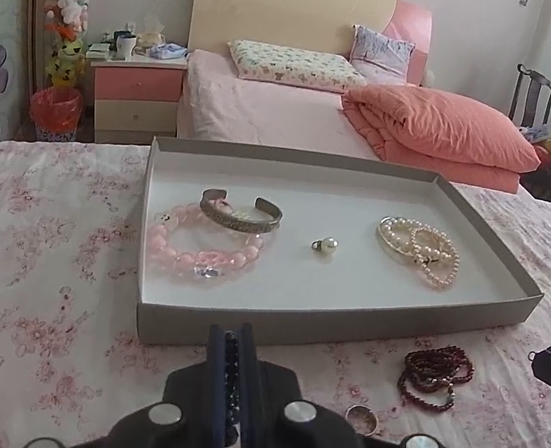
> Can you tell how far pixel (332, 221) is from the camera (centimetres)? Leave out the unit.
35.4
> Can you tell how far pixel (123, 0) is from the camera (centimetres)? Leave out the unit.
174.2
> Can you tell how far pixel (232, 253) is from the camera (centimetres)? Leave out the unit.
27.4
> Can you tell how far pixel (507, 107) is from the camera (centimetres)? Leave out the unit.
279.5
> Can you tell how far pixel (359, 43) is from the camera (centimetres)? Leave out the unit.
205.4
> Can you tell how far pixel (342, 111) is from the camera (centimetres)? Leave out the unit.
165.6
